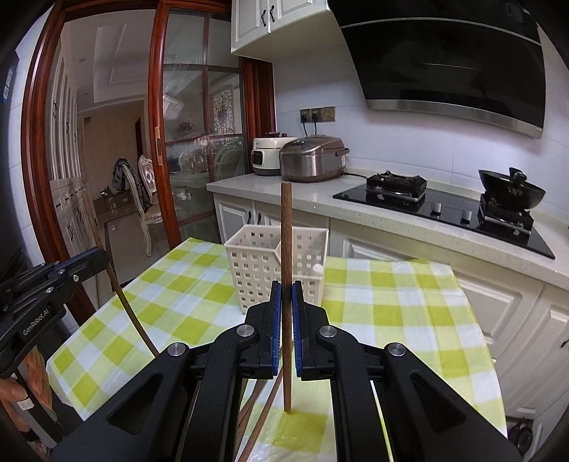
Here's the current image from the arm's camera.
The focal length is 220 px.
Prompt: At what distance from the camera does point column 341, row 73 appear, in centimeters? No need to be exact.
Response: 97 centimeters

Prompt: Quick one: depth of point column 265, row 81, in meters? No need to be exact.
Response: 1.29 meters

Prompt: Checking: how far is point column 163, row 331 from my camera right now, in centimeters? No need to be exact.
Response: 33 centimeters

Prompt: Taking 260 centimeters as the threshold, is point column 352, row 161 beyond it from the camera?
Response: no

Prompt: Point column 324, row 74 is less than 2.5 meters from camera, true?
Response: yes

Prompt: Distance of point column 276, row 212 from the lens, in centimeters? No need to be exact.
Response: 87 centimeters

